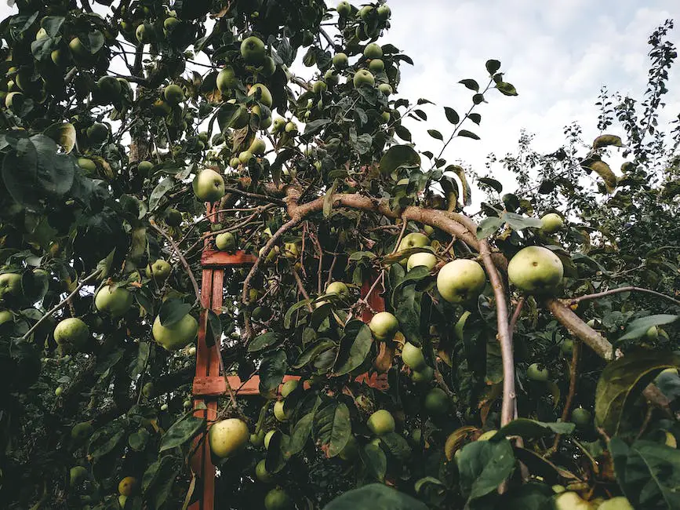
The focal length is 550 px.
Would you mind estimating how wide the curved branch near (501, 336) is?
Options: 11 cm | 2 cm | 6 cm | 3 cm
2 cm
Before the grasp: does the green apple near (536, 270) fit within a 10 cm grip aperture?
Options: Yes | No
Yes
Which is the more distant of the green leaf near (532, 429) and the green apple near (536, 270)?
Options: the green leaf | the green apple
the green apple
